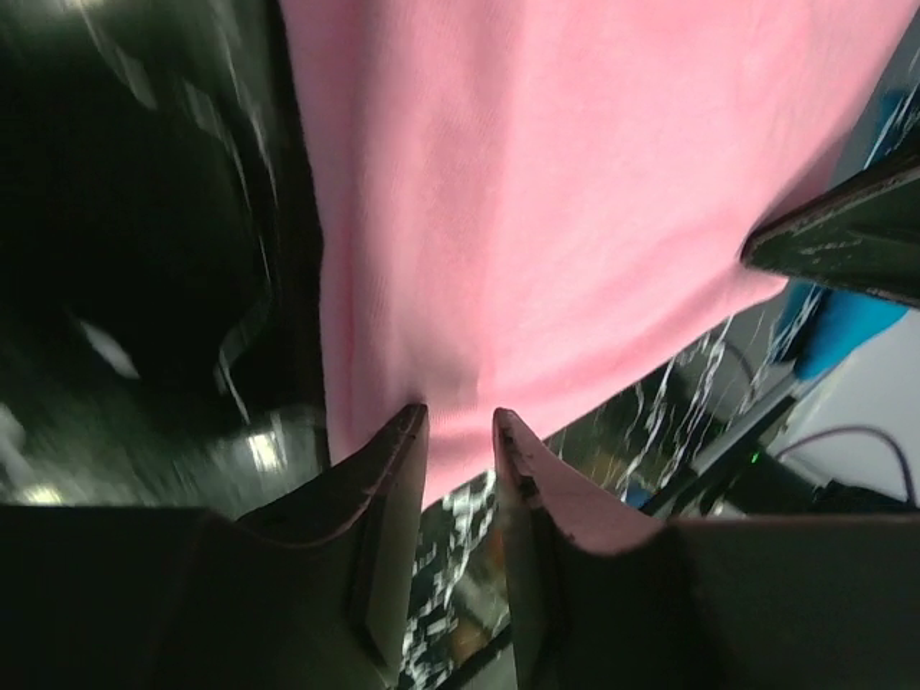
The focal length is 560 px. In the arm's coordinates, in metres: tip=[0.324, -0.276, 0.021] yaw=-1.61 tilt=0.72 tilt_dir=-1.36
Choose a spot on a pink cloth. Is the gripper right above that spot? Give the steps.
Pink cloth: pixel (548, 173)
Where the gripper would land: (440, 409)
Error right in the image ~ 0.033 m
Error up in the image ~ 0.058 m
Image right, in the arm's axes = (cos(yaw), sin(yaw)) = (cos(-1.61), sin(-1.61)) = (-0.039, -0.999)
Image up, in the arm's axes = (-sin(yaw), cos(yaw)) = (0.999, -0.039)
Move = error right * image right + error up * image up = 0.033 * (-0.039, -0.999) + 0.058 * (0.999, -0.039) = (0.057, -0.035) m
Target = tip + move = (0.324, -0.276) + (0.057, -0.035) = (0.381, -0.311) m
Distance to move = sqrt(0.057**2 + (-0.035)**2) = 0.067 m
Lined up (within 0.02 m)? 0.067 >= 0.02, so no
